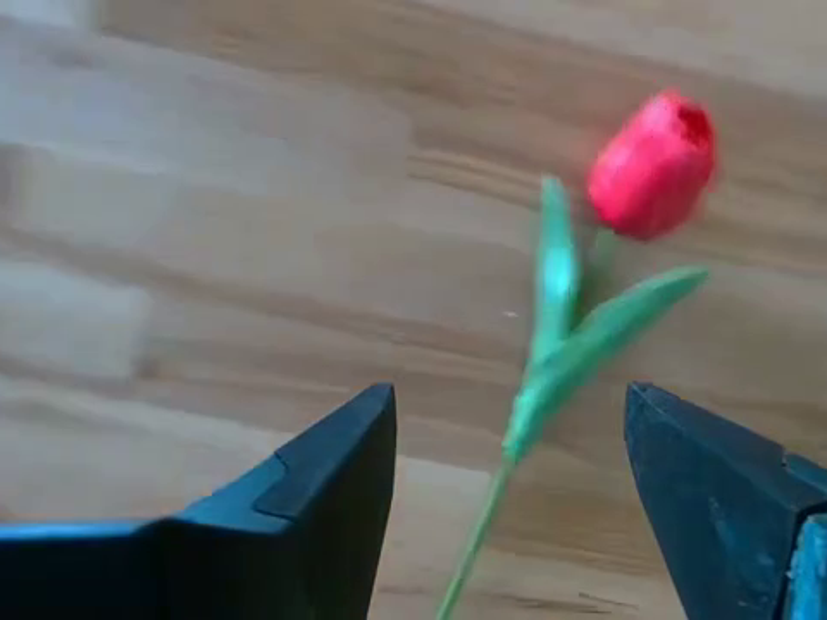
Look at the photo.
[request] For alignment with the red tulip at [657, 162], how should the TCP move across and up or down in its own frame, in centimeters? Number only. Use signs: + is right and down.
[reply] [4.7, -3.8]
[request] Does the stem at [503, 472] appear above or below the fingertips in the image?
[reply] below
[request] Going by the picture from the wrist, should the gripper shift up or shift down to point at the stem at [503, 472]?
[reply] down
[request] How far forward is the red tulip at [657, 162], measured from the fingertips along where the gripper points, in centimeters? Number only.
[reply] 8.1
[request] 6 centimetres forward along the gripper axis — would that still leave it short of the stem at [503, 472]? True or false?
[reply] true
